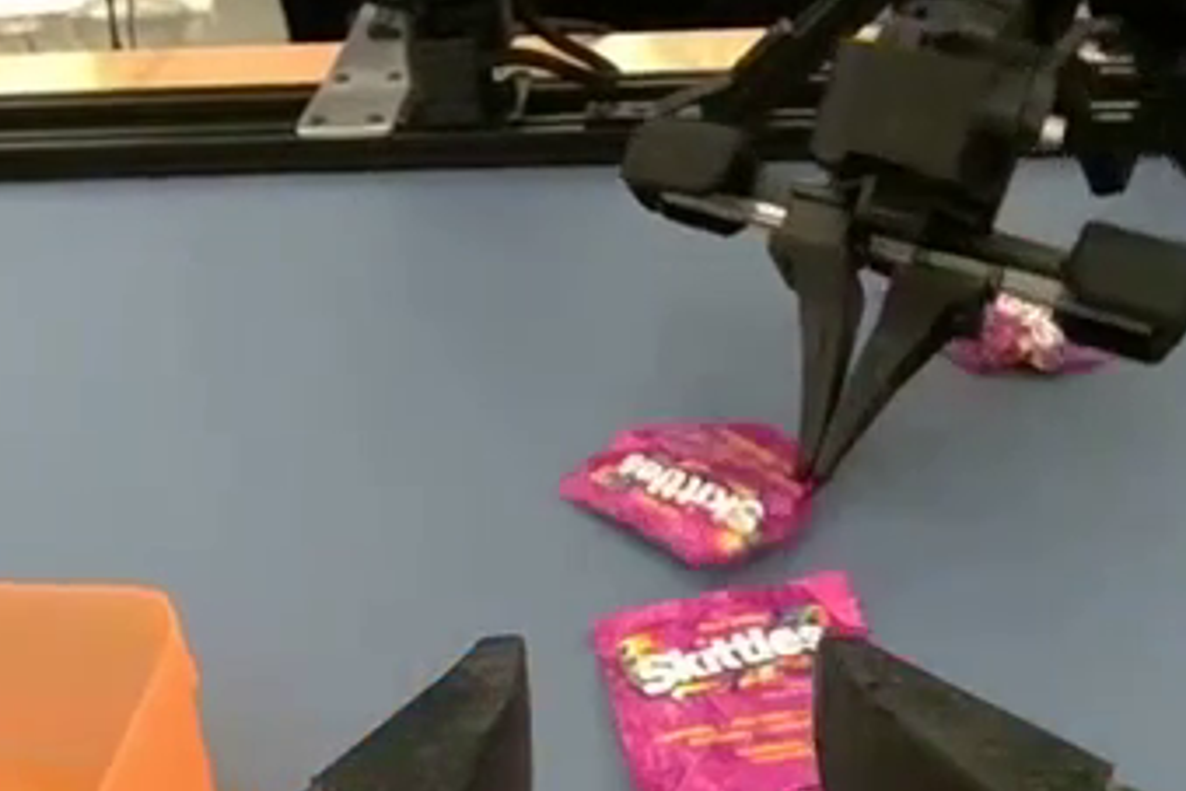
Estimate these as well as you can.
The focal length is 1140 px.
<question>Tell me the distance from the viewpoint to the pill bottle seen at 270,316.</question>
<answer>No pill bottle visible</answer>
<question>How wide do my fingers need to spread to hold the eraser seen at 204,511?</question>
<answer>Not in the image</answer>
